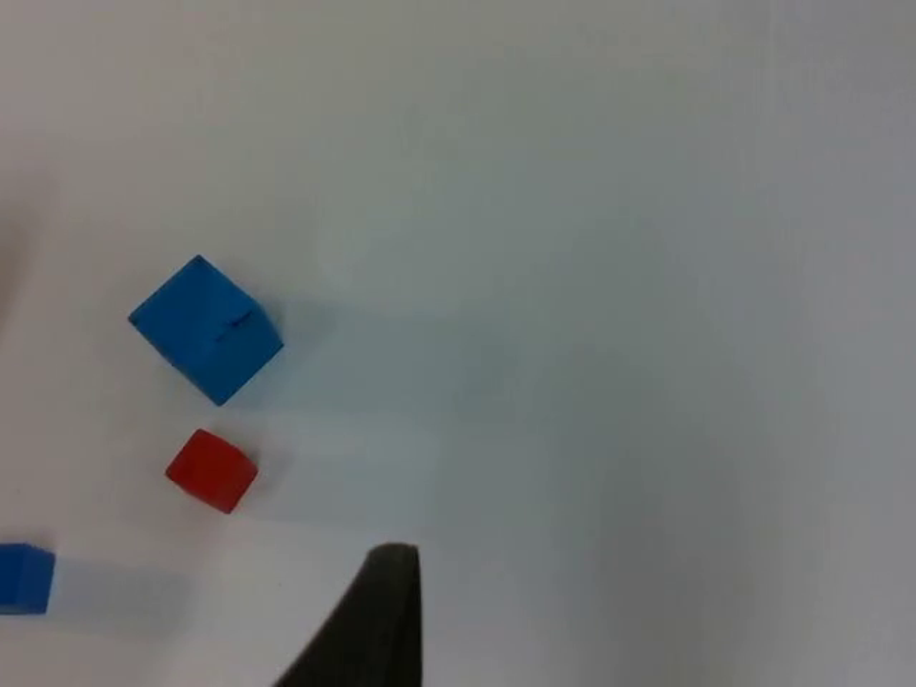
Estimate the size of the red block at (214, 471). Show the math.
True size ≈ 3.8 cm
Endpoints: (181, 449), (245, 492)
Apparent size = sqrt((245 - 181)^2 + (492 - 449)^2) = 77 px
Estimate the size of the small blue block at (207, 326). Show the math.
True size ≈ 6.5 cm
Endpoints: (166, 283), (252, 373)
Apparent size = sqrt((252 - 166)^2 + (373 - 283)^2) = 124 px
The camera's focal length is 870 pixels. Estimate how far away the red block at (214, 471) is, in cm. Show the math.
Depth = focal length * true size / apparent size = 870 * 3.8 / 77 = 42.9 cm
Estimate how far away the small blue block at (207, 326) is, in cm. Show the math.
Depth = focal length * true size / apparent size = 870 * 6.5 / 124 = 45.6 cm
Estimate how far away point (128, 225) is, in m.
0.532
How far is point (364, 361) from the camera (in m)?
0.483
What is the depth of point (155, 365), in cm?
49.1
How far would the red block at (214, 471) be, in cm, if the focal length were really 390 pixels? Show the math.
Depth = focal length * true size / apparent size = 390 * 3.8 / 77 = 19.2 cm
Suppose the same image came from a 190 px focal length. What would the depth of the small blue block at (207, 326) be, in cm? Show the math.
Depth = focal length * true size / apparent size = 190 * 6.5 / 124 = 10.0 cm
